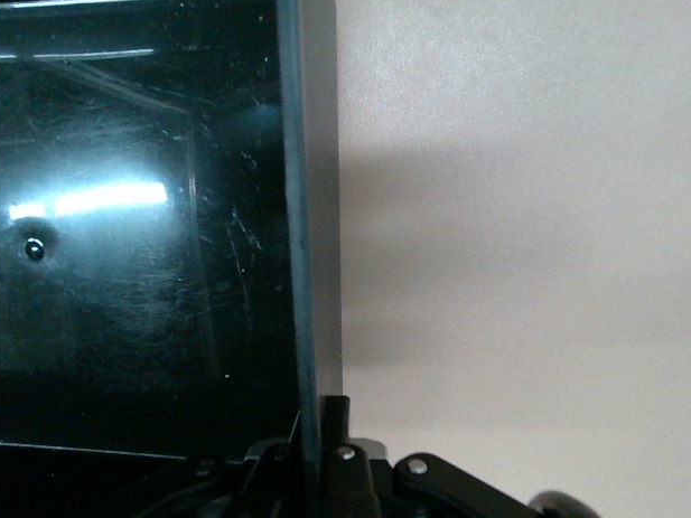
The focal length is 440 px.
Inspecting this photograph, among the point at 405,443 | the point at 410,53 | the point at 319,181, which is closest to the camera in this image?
the point at 319,181

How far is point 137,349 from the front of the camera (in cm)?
24.0

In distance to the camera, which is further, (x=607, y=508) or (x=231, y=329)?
(x=607, y=508)

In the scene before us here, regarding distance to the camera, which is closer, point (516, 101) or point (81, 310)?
point (516, 101)

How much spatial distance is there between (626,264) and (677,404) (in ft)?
0.321

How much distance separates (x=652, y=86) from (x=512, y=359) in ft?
0.516

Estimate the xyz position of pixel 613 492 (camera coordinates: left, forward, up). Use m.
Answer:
(-0.172, 0.272, -0.151)

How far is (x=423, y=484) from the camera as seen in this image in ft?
0.331

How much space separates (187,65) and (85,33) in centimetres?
4.9

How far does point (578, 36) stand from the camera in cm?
20.0

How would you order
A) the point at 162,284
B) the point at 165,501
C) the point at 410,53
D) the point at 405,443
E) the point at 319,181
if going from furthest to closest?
the point at 405,443 → the point at 162,284 → the point at 410,53 → the point at 319,181 → the point at 165,501

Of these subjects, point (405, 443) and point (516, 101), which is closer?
point (516, 101)

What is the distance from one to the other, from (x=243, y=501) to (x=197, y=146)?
0.540ft

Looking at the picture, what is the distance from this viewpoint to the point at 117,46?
199 mm

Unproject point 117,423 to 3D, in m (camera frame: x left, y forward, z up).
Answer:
(0.132, 0.250, -0.095)

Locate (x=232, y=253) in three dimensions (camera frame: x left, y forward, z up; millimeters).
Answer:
(57, 220, 3)

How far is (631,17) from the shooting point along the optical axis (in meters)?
0.196

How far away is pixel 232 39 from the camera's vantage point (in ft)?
0.635

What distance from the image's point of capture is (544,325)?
0.795 ft

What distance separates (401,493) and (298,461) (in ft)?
0.092

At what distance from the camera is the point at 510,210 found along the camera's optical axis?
0.738 feet

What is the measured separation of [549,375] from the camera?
0.824ft

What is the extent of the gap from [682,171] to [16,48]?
0.328 metres
